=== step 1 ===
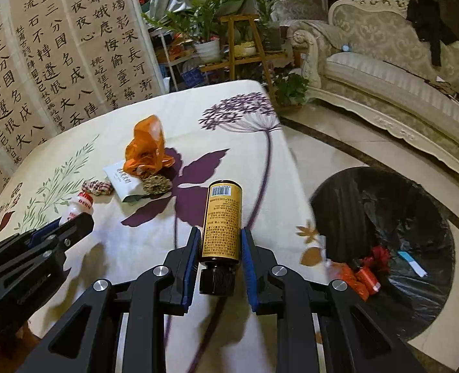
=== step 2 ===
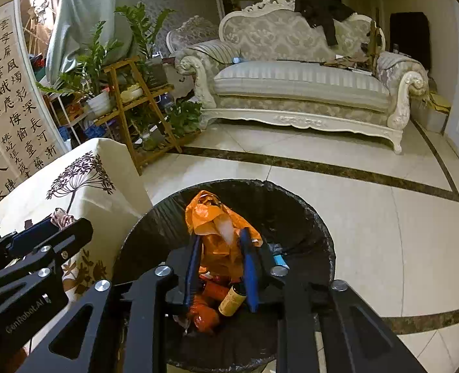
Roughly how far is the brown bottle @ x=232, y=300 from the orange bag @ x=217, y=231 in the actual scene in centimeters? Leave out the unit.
16.0
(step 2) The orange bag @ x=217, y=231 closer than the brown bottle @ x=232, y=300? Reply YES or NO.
YES.
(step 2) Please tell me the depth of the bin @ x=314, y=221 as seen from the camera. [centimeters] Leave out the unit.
23.2
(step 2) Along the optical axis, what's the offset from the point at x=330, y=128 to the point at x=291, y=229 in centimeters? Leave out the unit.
-94.4
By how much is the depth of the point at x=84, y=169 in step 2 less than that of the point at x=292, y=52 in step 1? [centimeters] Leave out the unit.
178.5
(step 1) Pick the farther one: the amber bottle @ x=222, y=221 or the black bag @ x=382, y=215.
black bag
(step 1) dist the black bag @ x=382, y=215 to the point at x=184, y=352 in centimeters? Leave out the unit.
34.8
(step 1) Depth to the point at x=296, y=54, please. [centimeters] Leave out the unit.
201.5
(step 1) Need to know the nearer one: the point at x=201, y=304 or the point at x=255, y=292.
point at x=255, y=292
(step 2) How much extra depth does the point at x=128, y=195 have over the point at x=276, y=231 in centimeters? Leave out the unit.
8.4
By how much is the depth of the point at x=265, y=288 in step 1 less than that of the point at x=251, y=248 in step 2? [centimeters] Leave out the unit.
2.4
